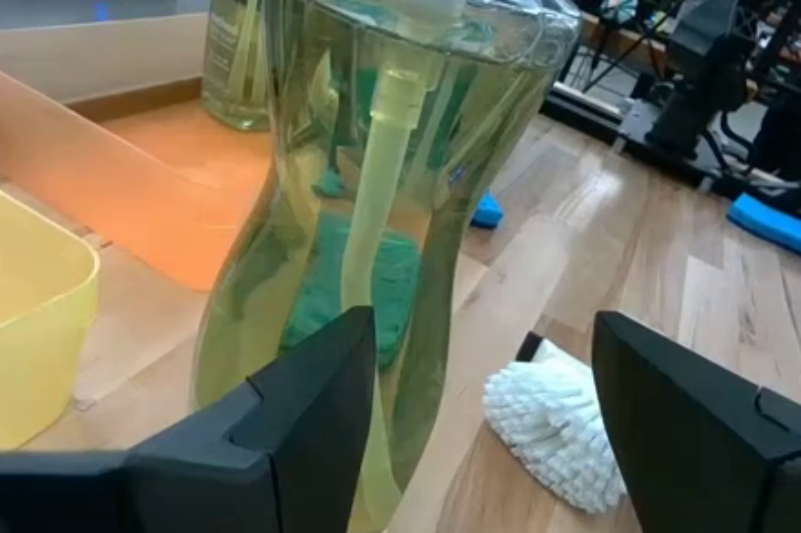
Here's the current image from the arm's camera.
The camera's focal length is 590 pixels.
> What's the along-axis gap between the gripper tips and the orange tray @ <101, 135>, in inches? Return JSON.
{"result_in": 7.0}
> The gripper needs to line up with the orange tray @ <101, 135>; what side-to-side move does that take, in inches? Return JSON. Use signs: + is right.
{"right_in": -6.8}
